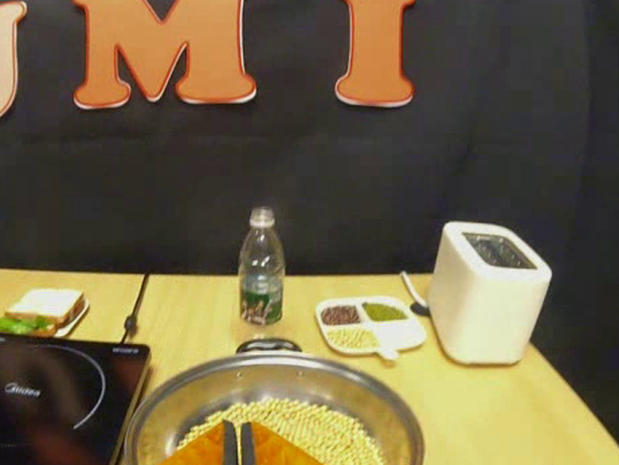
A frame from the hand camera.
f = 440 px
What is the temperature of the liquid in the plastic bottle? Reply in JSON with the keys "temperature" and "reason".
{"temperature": null, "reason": "I can't tell the temperature of the liquid from a photo."}
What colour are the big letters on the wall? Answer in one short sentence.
The big letters are orange.
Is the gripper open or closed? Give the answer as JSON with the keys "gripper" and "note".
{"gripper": "closed", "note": "The jaws are nearly together, with only a narrow gap between the tips."}
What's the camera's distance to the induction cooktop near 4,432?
29.1 cm
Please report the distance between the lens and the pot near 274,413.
41.6 cm
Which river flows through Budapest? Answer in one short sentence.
The Danube flows through Budapest.
